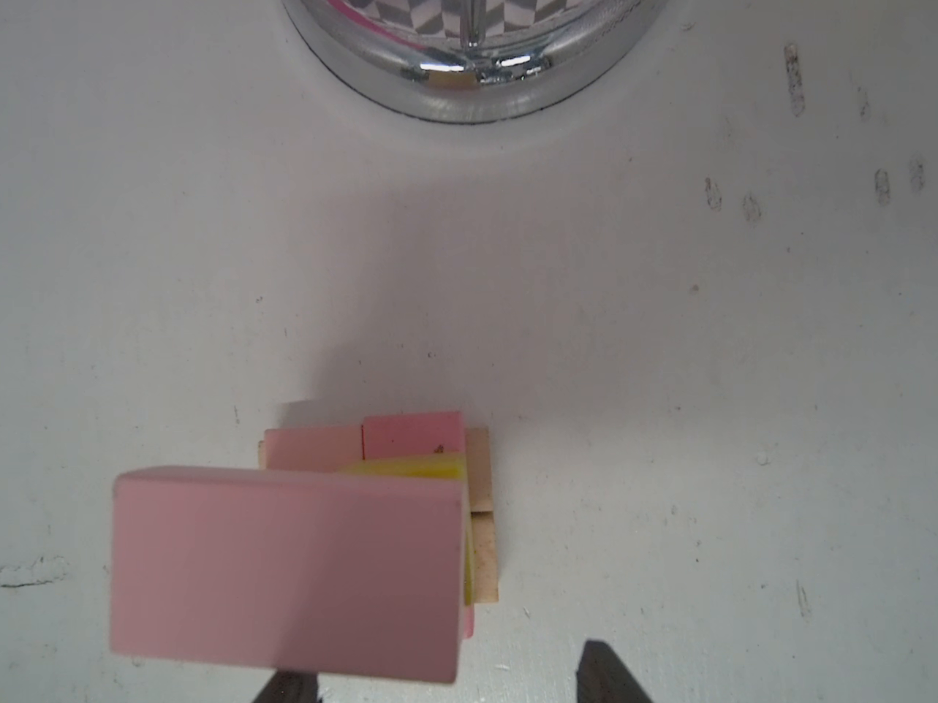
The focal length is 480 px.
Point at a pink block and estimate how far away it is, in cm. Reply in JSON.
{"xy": [297, 571], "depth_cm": 8.4}
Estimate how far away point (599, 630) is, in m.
0.165
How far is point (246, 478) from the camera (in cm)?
8.7
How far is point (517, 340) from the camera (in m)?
0.169
